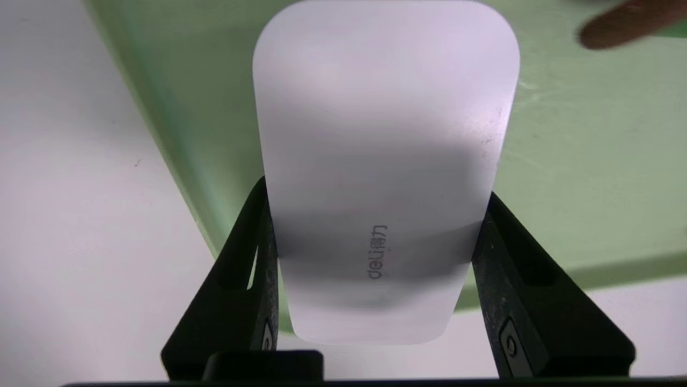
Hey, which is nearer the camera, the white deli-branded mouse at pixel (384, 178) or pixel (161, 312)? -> Should be the white deli-branded mouse at pixel (384, 178).
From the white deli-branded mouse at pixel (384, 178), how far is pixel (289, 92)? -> Straight line: 3.6cm.
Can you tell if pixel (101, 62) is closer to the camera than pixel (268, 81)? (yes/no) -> no
